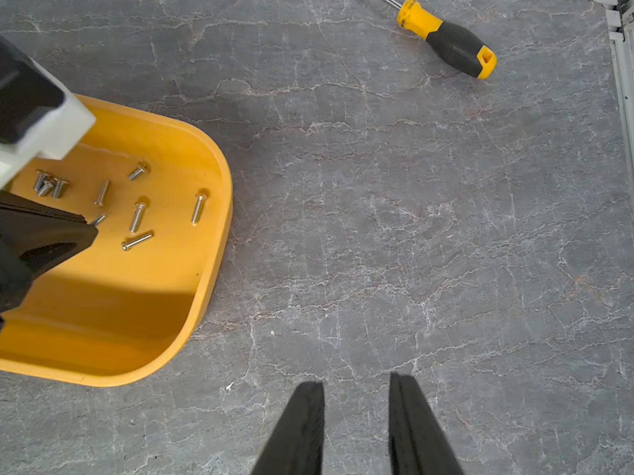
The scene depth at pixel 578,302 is 315 mm.
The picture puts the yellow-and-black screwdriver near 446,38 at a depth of 326 mm.
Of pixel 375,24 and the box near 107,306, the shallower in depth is the box near 107,306.
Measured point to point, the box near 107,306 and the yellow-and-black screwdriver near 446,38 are 376 mm apart.
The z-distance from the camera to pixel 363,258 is 317 mm.
